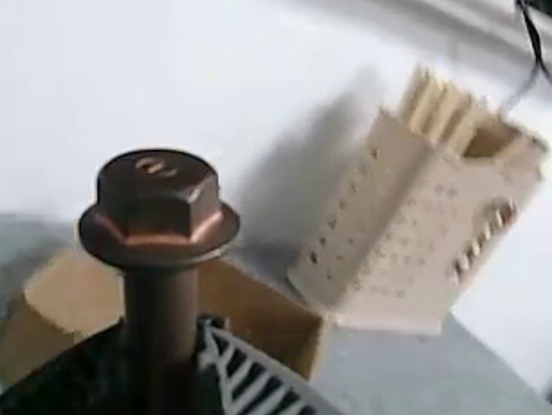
> If you measured straight from the spot at (56, 334) to the long copper hex-head bolt @ (157, 221) with a ruler, what would you get, in centimetres?
Roughly 28.6 centimeters.
> What's the distance from my viewpoint to the long copper hex-head bolt @ (157, 221), in centimetres?
Its depth is about 10.5 centimeters.
> Checking: how far is the spot at (239, 74) from my camera right now, in centimetres?
It's about 57.7 centimeters away.
> the spot at (534, 215) further than 200 centimeters from cam
Write 1 for yes and 0 for no.
0
> For my depth test, please say which of the spot at (134, 184) and the spot at (516, 53) is the farther object.
The spot at (516, 53) is further.
